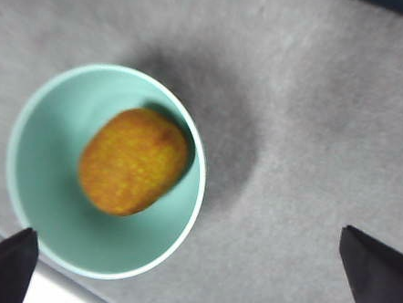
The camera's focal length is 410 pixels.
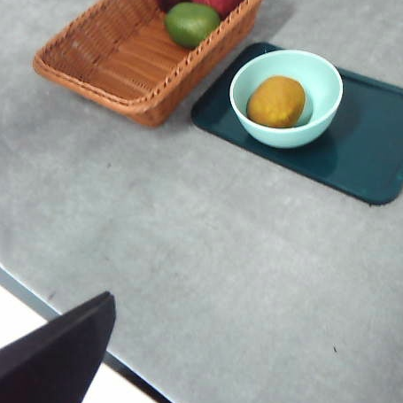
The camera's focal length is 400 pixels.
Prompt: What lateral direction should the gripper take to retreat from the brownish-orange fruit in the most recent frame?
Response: Left

